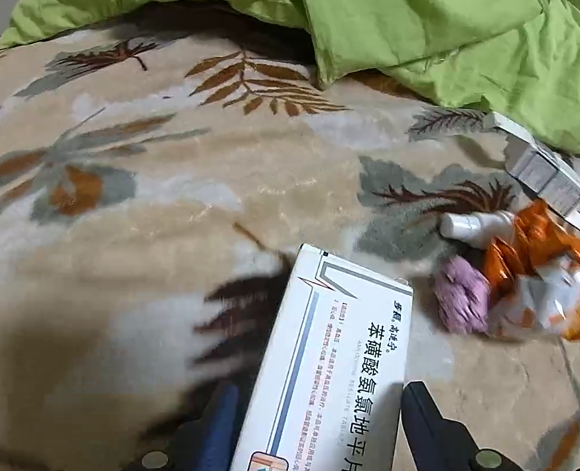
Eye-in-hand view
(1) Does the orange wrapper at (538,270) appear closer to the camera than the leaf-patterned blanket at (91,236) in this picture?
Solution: yes
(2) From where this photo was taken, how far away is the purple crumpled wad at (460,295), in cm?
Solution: approximately 14.3 centimetres
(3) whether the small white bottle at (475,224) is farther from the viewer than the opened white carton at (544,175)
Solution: no
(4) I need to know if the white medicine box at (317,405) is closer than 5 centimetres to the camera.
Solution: no
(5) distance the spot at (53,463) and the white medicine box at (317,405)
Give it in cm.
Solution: approximately 9.7 centimetres
